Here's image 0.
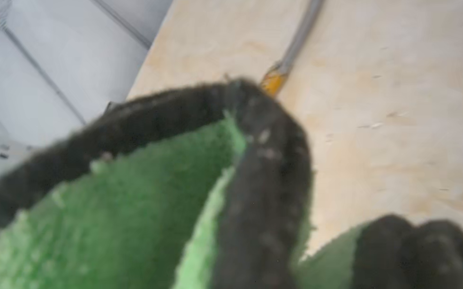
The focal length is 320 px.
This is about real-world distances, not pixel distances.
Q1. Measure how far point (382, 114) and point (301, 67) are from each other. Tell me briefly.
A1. The distance is about 0.103 m.

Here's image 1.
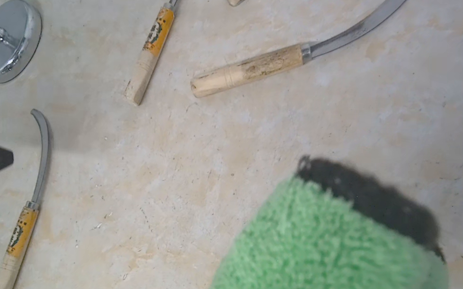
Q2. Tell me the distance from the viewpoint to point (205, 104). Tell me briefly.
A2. Close to 0.391 m.

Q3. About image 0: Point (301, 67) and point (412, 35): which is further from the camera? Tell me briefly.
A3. That's point (301, 67).

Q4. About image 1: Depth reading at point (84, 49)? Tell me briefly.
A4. About 0.513 m.

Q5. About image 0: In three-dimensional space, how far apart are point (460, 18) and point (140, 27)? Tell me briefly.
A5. Just about 0.518 m.

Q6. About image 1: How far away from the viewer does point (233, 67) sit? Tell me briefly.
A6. Looks like 0.366 m.

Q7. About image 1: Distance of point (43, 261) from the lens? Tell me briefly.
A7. Maybe 0.410 m.

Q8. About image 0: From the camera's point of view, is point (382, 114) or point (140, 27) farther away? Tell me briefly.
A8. Probably point (140, 27).

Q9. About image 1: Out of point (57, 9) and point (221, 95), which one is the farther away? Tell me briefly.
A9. point (57, 9)

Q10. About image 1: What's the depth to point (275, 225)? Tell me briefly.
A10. I'd estimate 0.063 m.

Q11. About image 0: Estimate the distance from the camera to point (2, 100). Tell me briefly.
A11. That's 0.582 m.

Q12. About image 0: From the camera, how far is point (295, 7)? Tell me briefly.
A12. Close to 0.384 m.

